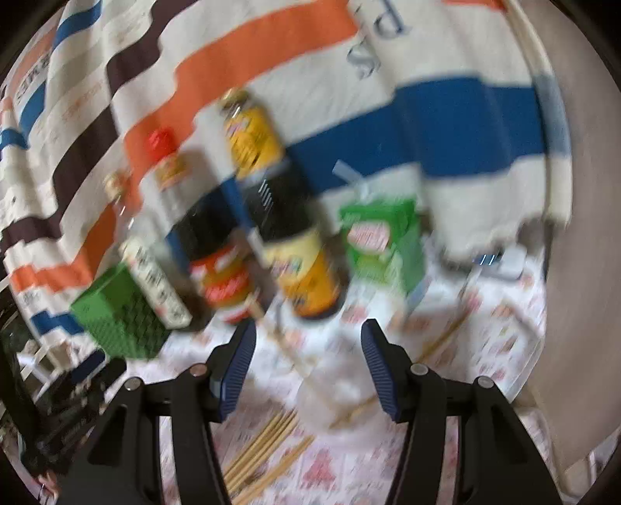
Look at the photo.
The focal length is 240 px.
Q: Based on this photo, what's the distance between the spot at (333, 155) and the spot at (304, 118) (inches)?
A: The segment joining the spot at (333, 155) and the spot at (304, 118) has a length of 1.8 inches.
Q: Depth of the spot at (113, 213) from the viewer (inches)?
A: The camera depth at the spot at (113, 213) is 11.7 inches.
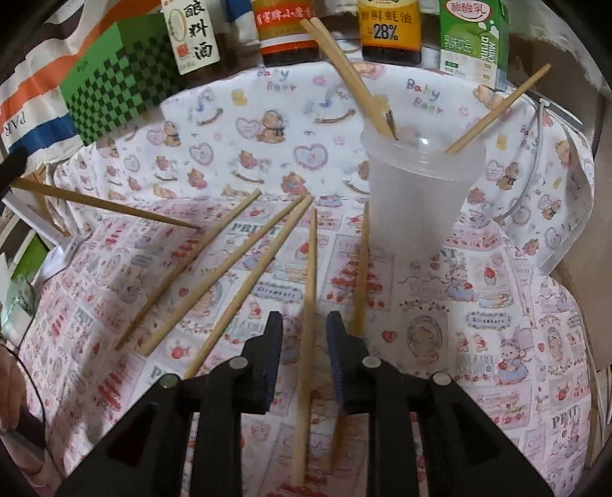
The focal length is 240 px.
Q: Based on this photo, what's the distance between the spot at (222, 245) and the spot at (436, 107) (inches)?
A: The segment joining the spot at (222, 245) and the spot at (436, 107) has a length of 9.5 inches.
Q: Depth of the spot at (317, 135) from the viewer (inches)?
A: The camera depth at the spot at (317, 135) is 8.0 inches.
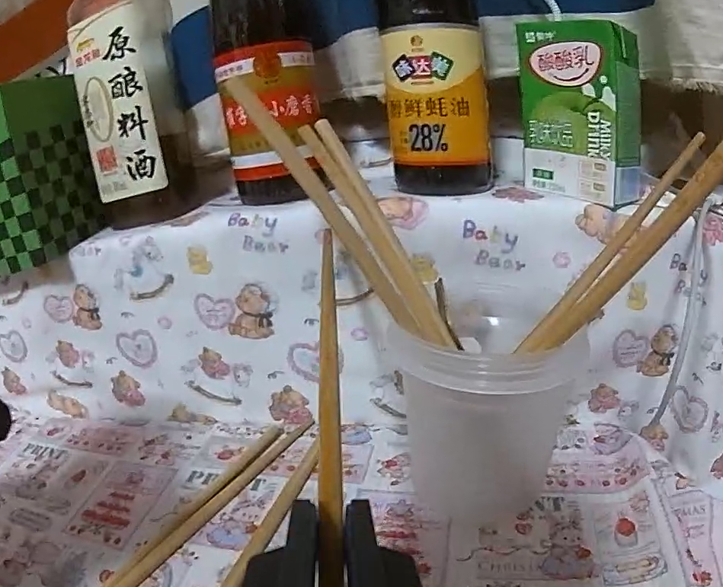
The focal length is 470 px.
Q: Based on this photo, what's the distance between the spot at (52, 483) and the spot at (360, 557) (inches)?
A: The segment joining the spot at (52, 483) and the spot at (360, 557) has a length of 11.4 inches.
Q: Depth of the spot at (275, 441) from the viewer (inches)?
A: The camera depth at the spot at (275, 441) is 11.5 inches.
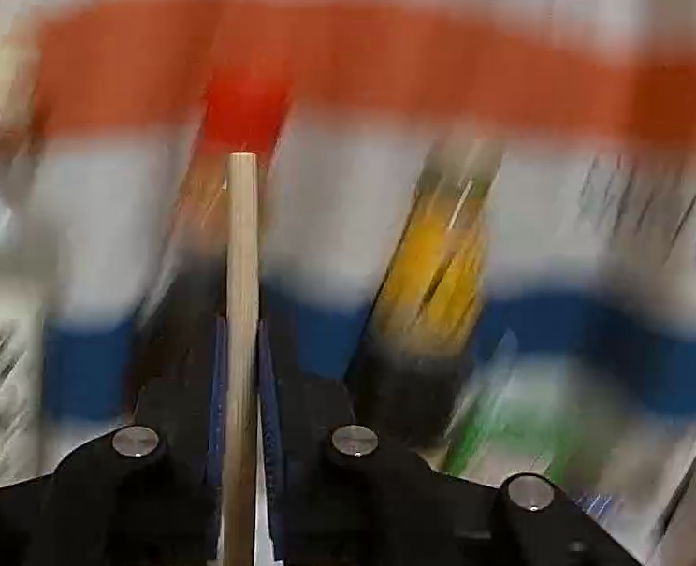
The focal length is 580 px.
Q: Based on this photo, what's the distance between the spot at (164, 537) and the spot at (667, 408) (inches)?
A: The segment joining the spot at (164, 537) and the spot at (667, 408) has a length of 11.7 inches.
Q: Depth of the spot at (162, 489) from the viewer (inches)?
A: The camera depth at the spot at (162, 489) is 2.9 inches.
